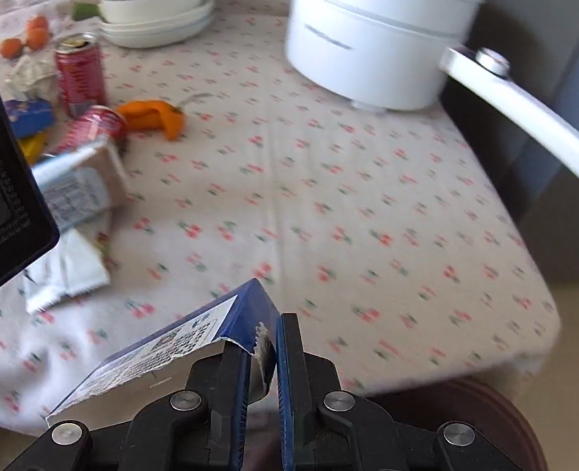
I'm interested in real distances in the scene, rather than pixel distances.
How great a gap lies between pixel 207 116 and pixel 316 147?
12.0 cm

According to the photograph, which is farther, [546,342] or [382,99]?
[382,99]

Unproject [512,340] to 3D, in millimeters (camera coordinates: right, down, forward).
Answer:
(183, 87, 252)

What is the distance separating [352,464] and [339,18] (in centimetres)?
39.4

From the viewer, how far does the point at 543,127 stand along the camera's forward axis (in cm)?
31.4

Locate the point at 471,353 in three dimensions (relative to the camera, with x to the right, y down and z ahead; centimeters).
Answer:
(13.7, 8.9, 24.2)

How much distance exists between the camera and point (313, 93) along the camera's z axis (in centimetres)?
41.7

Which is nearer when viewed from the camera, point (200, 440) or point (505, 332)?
point (200, 440)

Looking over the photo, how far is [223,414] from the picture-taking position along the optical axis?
7.6cm

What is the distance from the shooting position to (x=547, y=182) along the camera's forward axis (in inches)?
15.72

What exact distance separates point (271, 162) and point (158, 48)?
26.9 centimetres

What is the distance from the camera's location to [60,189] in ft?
0.716

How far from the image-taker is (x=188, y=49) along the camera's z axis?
44.6 centimetres

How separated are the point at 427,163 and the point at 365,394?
251mm

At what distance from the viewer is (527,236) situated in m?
0.475

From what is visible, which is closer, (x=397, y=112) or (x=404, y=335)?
(x=404, y=335)

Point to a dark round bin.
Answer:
(501, 432)

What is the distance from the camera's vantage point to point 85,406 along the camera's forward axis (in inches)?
4.20
